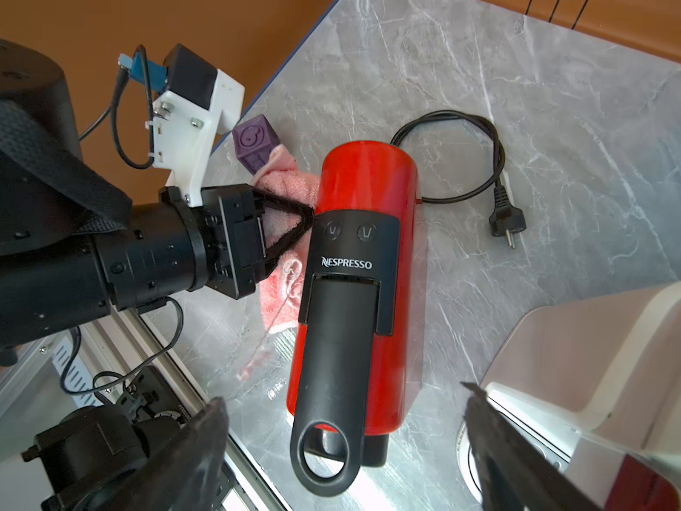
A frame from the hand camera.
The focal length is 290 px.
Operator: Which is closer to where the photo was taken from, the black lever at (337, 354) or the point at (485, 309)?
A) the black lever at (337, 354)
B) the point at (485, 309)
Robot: A
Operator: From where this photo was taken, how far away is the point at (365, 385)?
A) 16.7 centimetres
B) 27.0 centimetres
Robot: A
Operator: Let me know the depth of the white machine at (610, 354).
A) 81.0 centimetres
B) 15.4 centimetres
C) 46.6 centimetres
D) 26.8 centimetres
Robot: B
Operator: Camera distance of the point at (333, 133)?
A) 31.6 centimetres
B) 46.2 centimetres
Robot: B
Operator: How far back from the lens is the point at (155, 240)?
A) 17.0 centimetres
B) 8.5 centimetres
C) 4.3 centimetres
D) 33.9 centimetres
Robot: A
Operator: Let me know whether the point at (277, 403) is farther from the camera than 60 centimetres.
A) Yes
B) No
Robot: B
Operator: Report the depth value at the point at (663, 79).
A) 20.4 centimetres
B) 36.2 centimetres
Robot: B
